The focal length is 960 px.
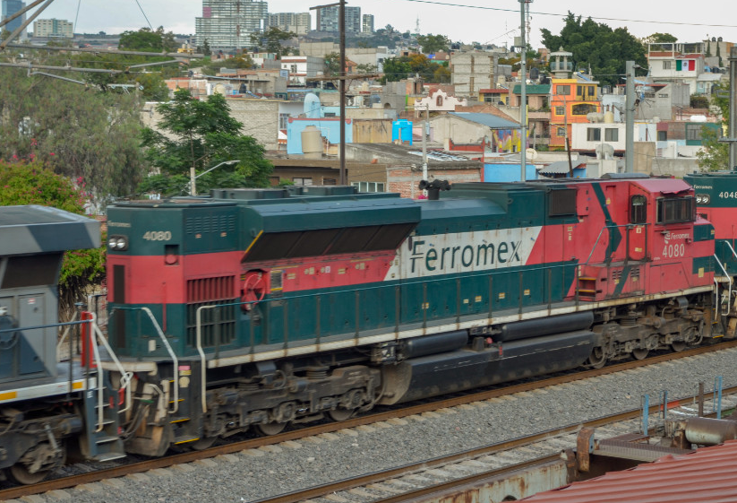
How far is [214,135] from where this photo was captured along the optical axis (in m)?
27.9

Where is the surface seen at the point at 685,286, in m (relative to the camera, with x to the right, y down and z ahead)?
(6.70, 0.74, 20.33)

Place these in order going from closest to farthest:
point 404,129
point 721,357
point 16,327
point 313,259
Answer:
point 16,327
point 313,259
point 721,357
point 404,129

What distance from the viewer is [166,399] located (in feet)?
40.3

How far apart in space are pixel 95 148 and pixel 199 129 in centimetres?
1209

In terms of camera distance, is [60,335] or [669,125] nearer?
[60,335]

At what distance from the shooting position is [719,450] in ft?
24.8

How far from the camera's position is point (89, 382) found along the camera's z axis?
455 inches

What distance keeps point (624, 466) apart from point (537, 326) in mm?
8270

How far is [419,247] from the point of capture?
15.7 m

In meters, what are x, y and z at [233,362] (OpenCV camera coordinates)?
(-1.85, 1.52, 13.04)

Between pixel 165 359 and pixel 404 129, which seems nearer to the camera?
pixel 165 359

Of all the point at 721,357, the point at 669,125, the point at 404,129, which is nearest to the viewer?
the point at 721,357

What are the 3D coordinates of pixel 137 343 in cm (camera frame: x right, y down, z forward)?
(-308, 123, 1269)

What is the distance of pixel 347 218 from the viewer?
14134mm

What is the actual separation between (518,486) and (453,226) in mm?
7998

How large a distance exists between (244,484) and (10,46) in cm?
627

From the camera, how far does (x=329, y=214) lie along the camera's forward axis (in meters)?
13.9

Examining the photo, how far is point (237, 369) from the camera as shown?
527 inches

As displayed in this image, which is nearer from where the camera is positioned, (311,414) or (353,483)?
(353,483)

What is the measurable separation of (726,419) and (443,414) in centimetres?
554

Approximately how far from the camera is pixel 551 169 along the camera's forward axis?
50019 mm

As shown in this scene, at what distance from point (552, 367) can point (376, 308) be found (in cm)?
430
